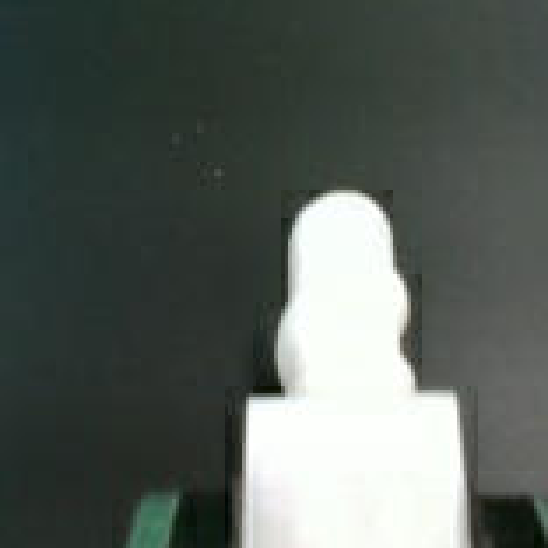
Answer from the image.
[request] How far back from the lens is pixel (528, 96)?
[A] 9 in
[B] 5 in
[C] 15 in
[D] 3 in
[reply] [B]
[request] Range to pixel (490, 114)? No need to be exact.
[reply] 5 in.
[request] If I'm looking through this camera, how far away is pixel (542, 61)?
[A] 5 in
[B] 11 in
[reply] [A]
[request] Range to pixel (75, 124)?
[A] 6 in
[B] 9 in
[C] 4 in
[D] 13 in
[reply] [A]
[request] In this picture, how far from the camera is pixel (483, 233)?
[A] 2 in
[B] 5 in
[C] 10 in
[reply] [B]
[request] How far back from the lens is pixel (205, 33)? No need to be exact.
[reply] 6 in.
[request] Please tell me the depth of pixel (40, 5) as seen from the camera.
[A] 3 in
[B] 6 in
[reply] [B]
